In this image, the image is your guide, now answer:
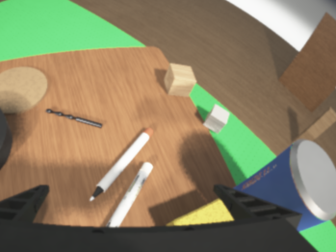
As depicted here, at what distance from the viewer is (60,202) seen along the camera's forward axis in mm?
180

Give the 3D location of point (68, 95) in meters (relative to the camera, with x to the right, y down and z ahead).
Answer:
(-0.121, -0.040, 0.256)

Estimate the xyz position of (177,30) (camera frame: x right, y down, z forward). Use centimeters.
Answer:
(14.3, -106.9, 236.5)

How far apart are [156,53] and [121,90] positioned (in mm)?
117

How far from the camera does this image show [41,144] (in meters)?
0.21

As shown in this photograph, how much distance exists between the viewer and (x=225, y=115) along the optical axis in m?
0.29

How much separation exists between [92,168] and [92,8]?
8.350ft

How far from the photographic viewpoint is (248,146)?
307mm

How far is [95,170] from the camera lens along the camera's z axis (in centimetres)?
21.1

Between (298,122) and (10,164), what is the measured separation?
2.47m

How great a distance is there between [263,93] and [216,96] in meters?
0.66

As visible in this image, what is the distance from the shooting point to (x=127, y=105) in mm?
275

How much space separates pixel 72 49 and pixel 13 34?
12.5 cm

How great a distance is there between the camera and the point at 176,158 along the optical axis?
25.2 centimetres

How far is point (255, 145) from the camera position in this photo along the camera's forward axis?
0.31 m

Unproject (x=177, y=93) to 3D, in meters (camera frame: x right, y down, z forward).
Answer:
(0.014, -0.045, 0.311)

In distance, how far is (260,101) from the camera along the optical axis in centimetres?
203.8
